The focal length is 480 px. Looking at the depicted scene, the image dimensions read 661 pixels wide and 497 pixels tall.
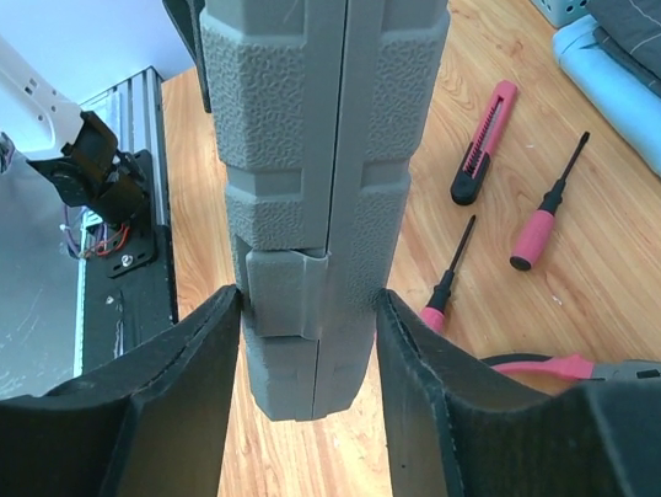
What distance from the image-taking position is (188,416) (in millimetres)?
91

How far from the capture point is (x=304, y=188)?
112 millimetres

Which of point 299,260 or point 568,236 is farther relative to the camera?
point 568,236

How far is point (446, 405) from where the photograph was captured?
65 millimetres

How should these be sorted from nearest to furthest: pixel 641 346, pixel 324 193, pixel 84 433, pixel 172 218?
pixel 84 433, pixel 324 193, pixel 641 346, pixel 172 218

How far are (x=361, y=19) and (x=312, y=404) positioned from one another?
0.142m

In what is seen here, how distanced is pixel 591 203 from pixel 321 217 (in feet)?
1.268

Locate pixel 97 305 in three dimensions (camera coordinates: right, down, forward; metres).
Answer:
(-0.279, 0.068, 0.571)

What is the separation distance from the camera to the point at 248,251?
0.127 metres

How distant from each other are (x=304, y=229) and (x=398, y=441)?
54 millimetres

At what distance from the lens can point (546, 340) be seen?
383 millimetres

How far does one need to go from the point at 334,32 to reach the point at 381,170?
0.034m

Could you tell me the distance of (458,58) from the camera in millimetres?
566

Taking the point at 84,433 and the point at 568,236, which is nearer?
the point at 84,433

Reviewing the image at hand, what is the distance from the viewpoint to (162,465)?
0.253 feet

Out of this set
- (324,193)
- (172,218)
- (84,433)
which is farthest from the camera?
(172,218)

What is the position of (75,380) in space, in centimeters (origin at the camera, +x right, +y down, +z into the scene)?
(-4.2, 2.2, 7.9)

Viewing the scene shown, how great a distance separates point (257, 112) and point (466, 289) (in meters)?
0.362

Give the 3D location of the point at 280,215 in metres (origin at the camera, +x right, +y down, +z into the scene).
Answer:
(-0.012, -0.008, 0.117)

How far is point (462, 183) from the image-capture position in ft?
1.511

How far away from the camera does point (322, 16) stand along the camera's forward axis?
85 mm

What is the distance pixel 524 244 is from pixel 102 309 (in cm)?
46.9

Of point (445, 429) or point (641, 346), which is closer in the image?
point (445, 429)
